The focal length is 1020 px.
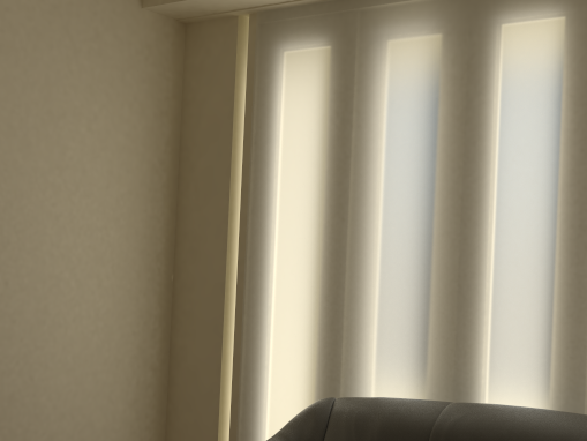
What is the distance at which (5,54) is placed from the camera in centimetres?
431

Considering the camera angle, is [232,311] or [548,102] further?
[232,311]

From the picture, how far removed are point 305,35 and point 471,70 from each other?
885 millimetres

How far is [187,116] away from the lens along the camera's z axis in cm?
510

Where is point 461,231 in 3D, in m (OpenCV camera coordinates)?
(0.67, 0.04, 4.09)

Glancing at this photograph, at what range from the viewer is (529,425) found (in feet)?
11.4

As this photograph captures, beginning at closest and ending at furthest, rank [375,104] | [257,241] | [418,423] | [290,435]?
[418,423]
[290,435]
[375,104]
[257,241]

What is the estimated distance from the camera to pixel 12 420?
433cm

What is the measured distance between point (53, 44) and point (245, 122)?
941 millimetres

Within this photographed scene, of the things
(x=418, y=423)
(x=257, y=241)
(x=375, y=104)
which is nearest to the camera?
(x=418, y=423)

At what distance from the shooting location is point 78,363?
461cm

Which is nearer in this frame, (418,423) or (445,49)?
(418,423)

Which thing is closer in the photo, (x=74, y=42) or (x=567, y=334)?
(x=567, y=334)

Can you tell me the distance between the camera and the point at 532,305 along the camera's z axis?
3.87 meters

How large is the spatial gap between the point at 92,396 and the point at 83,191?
938 mm

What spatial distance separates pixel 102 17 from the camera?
4730 millimetres

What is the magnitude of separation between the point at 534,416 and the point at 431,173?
44.4 inches

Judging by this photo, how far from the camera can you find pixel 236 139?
4.93 meters

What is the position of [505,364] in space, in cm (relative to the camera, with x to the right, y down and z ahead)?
(82, 56, 392)

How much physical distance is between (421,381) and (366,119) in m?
1.14

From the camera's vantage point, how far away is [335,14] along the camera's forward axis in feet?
15.0

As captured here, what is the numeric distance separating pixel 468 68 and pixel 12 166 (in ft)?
6.36

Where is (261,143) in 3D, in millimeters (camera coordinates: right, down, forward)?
(-149, -355, 4769)
